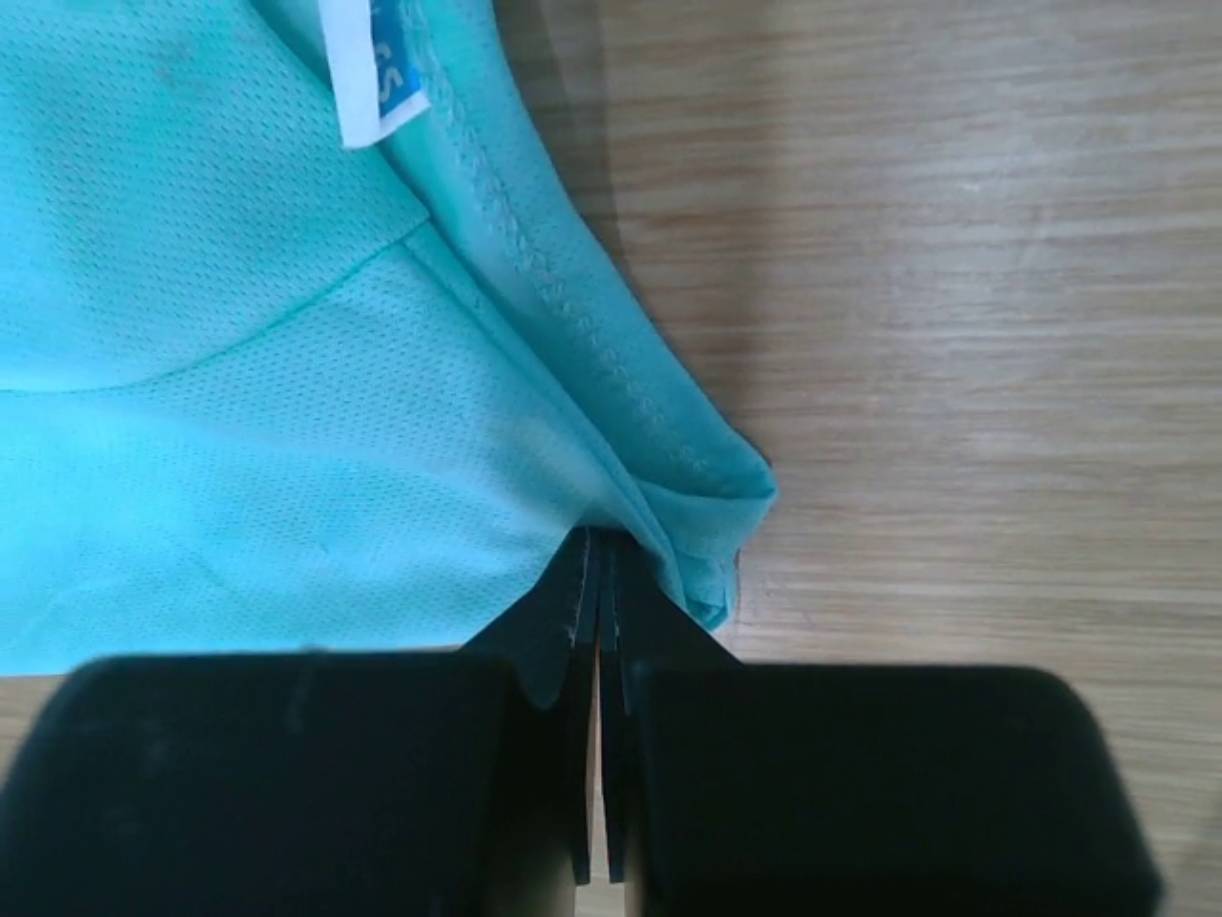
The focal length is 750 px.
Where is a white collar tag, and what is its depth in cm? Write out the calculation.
Location: (375, 79)
Opposite edges: (331, 76), (413, 60)
Span in the image = sqrt((413 - 331)**2 + (76 - 60)**2) = 84 px
Actual span ~ 1.1 cm
Distance = focal length * actual span / span in the image = 750 * 1.1 / 84 = 9.8 cm
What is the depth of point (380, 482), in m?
0.144
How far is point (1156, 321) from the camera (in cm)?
10.9
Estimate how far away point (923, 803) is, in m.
0.030
